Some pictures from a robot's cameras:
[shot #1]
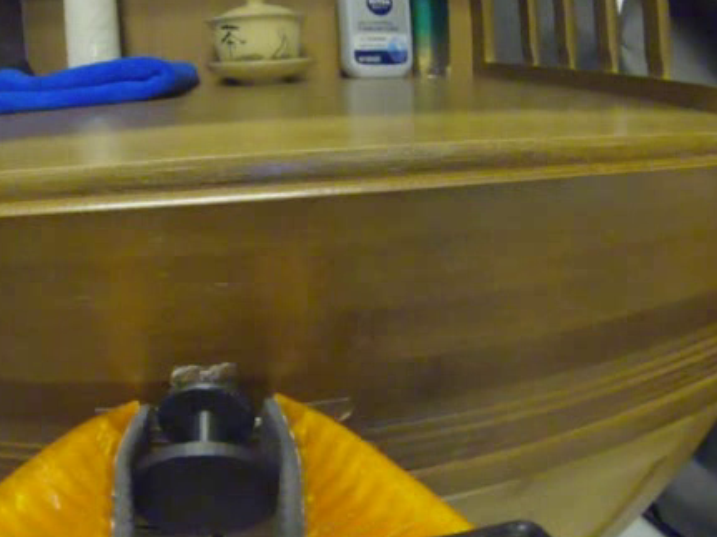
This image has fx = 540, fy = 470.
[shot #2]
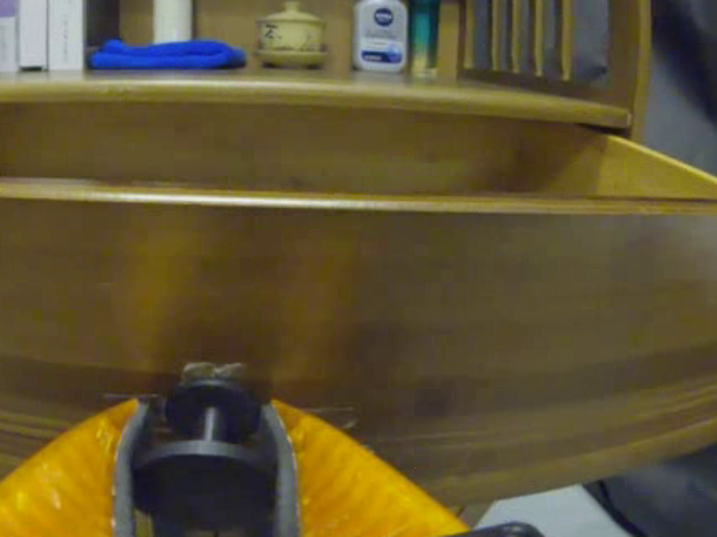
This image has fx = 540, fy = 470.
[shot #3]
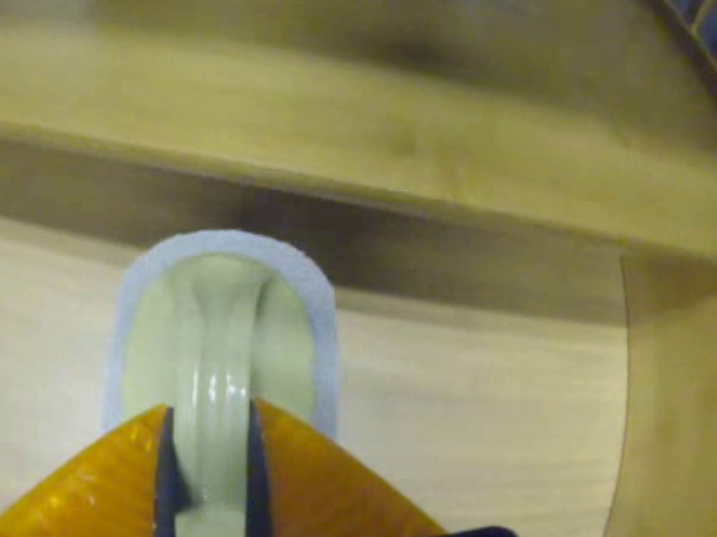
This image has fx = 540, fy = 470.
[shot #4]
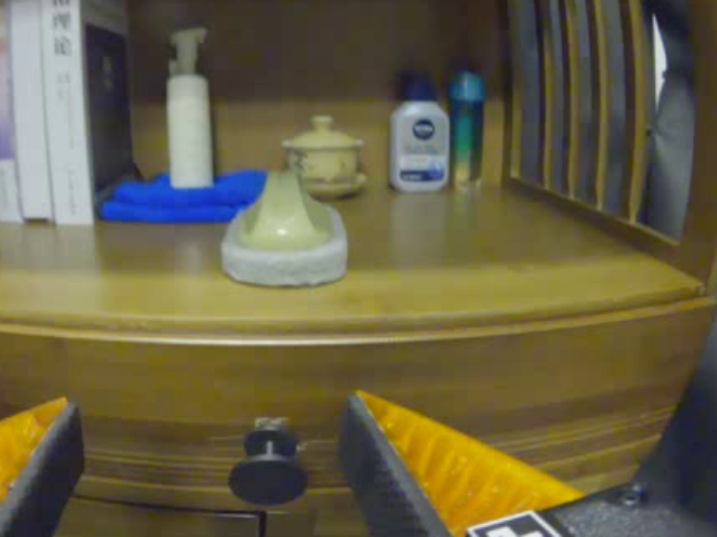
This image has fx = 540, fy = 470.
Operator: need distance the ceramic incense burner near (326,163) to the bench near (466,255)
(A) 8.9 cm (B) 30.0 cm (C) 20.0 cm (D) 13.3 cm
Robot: C
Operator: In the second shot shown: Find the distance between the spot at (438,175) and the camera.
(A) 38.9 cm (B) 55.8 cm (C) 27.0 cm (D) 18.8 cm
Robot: A
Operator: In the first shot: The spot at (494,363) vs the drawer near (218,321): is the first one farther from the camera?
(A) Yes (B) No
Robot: A
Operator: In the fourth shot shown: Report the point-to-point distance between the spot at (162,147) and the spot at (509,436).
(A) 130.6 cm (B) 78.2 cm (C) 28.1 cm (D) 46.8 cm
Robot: D
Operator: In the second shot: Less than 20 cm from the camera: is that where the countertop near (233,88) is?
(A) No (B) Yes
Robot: A
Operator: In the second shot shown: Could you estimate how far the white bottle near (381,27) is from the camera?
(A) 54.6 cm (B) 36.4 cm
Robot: A
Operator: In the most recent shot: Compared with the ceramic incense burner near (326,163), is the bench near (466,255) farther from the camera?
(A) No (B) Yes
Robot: A
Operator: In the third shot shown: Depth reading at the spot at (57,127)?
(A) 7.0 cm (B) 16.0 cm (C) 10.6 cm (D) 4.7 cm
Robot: B
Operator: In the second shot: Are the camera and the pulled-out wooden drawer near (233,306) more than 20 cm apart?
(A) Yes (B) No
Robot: B
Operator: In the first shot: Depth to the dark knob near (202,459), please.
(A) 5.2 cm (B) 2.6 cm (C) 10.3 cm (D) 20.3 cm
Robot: C
